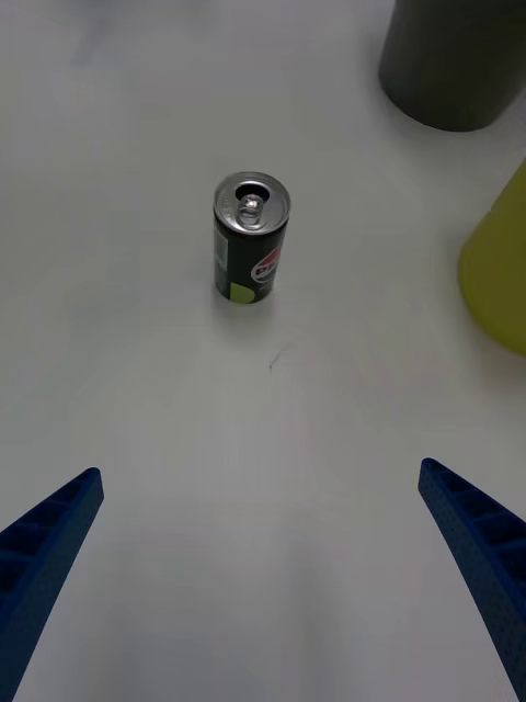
- greater camera distance (point (378, 558), point (422, 350)): point (422, 350)
- Euclidean point (333, 100)–point (264, 622): 50.4cm
- depth margin point (346, 197) over point (68, 614): 15.1cm
- range to point (264, 622): 28.7cm
- distant one of point (278, 682), point (333, 100): point (333, 100)
